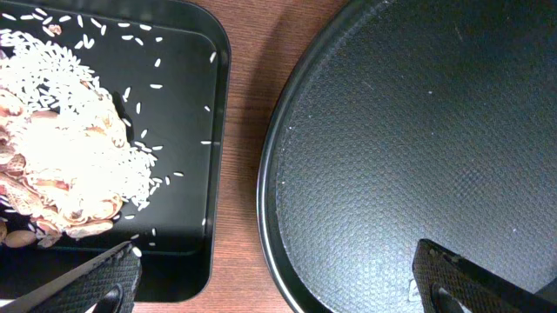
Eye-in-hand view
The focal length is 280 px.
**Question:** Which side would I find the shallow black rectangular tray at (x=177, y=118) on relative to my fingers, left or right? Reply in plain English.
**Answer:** Relative to my fingers, the shallow black rectangular tray at (x=177, y=118) is on my left.

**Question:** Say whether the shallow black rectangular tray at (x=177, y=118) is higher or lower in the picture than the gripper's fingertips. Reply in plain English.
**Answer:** In the picture, the shallow black rectangular tray at (x=177, y=118) appears higher than the gripper's fingertips.

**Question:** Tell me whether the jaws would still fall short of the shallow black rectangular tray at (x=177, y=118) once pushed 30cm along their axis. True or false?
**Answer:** False

